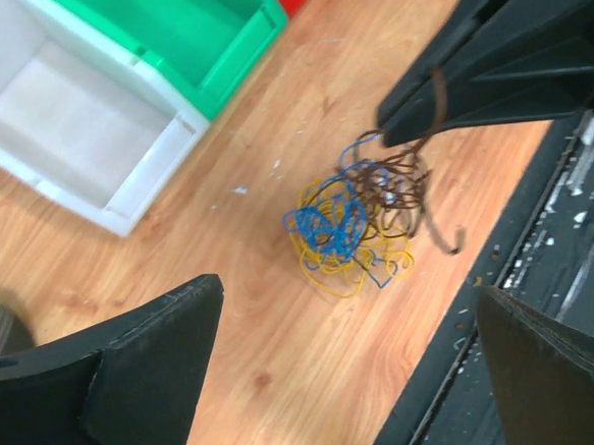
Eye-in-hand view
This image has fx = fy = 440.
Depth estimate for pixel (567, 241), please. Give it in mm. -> I'd estimate 419 millimeters.
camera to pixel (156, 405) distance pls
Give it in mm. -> 106 millimeters or so.
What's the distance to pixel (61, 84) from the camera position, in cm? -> About 42.2 centimeters.
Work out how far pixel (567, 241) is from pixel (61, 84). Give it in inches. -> I get 19.9 inches.
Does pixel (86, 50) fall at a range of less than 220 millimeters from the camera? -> nope
